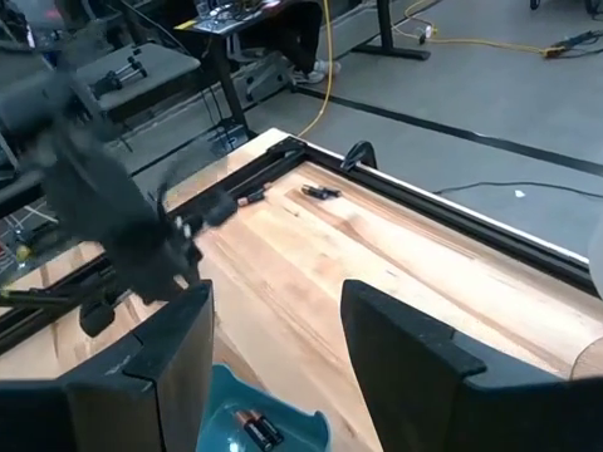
Centering the claw on the teal bin at (x=303, y=428) means moving it 4 cm right and 26 cm down.
The forward distance from the fingertips along the gripper's axis to the teal bin at (x=303, y=428) is 20 cm.
